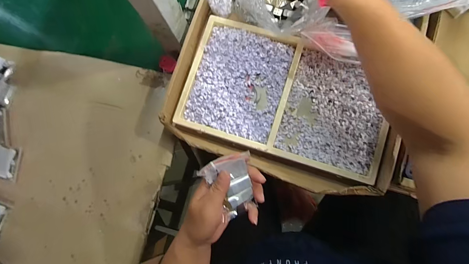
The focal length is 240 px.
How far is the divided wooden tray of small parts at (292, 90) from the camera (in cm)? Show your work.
Edge pixels: (190, 69), (388, 131)
Actual size ≈ 34.3 cm
Size in pixels = √((388 - 190)² + (131 - 69)²) = 207 px
Depth = focal length · actual size / size in pixels = 240 · 34.3 / 207 = 39.8 cm
